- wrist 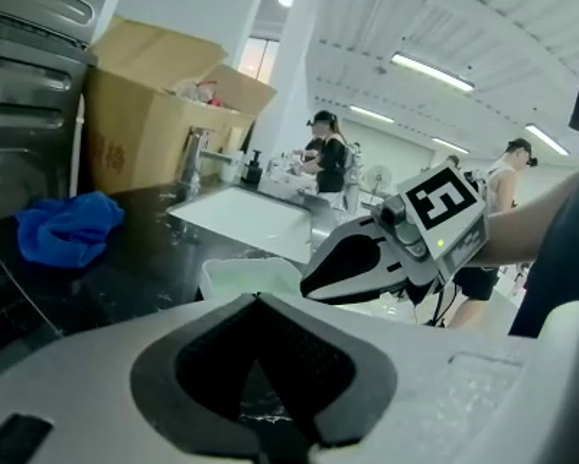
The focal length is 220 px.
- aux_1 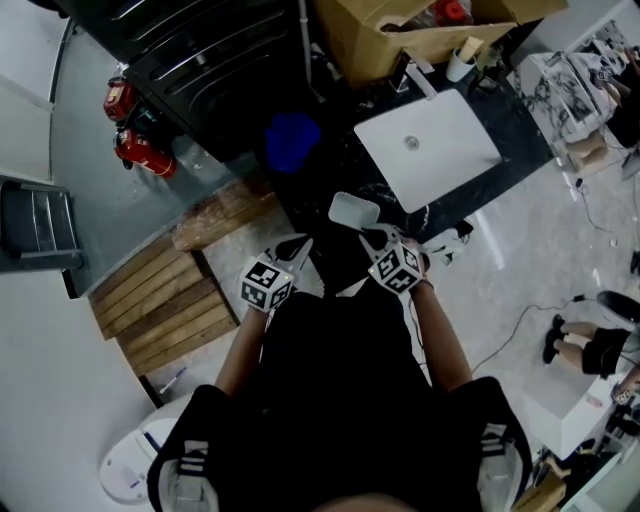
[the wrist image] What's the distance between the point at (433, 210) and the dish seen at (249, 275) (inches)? 8.6
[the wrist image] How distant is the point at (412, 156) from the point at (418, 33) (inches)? 128.4
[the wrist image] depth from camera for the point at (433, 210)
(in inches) 7.5
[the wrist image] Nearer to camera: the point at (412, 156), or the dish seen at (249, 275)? dish seen at (249, 275)
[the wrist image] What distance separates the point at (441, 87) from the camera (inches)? 117.0
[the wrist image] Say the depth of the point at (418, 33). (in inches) 72.9
